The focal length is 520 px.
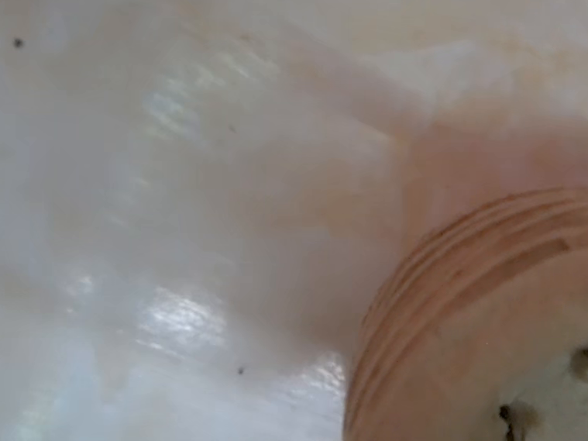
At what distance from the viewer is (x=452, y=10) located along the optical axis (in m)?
0.113

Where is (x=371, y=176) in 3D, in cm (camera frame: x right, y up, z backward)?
(1.9, 1.0, -12.3)

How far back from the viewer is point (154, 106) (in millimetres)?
123

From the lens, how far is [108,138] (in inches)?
4.91

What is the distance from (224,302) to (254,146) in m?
0.036

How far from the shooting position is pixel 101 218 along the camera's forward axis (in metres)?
0.129

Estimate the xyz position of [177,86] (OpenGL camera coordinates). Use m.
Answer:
(-0.024, 0.027, -0.121)

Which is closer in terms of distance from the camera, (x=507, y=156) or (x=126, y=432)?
(x=507, y=156)

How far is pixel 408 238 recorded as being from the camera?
0.125 metres

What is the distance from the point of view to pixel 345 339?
0.132 m

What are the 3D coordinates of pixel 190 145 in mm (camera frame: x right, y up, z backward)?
(-21, 16, -124)

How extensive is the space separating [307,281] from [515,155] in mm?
59

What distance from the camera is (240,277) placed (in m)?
0.130

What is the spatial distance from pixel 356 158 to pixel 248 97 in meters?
0.027

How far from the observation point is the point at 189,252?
0.129m

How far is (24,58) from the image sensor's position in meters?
0.122

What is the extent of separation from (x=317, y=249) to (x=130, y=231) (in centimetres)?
4.2

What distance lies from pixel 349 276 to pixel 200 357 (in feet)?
0.133

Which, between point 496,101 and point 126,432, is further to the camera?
point 126,432

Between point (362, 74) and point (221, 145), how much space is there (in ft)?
0.114
